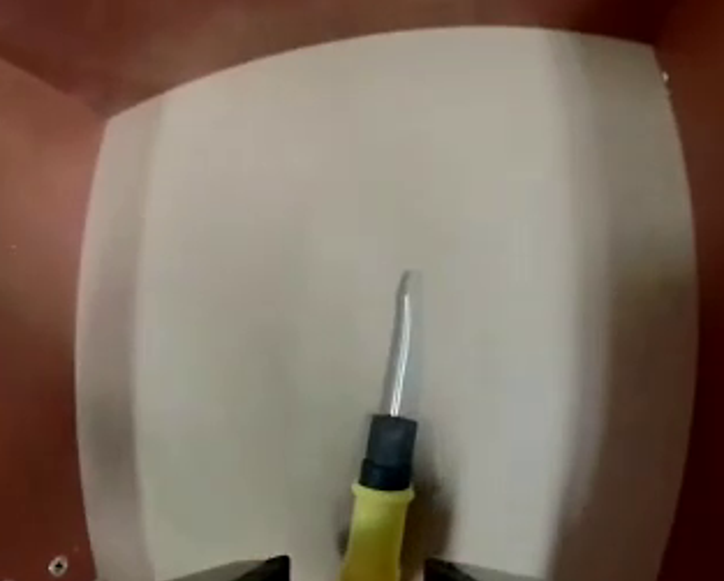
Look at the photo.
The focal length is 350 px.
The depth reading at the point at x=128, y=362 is 14 cm.
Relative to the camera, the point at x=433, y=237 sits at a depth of 12 cm.
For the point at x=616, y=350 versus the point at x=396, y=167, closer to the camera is the point at x=616, y=350.
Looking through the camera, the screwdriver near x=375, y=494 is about 9 cm away.
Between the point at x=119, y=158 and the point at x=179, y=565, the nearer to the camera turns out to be the point at x=179, y=565.
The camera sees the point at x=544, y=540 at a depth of 9 cm.
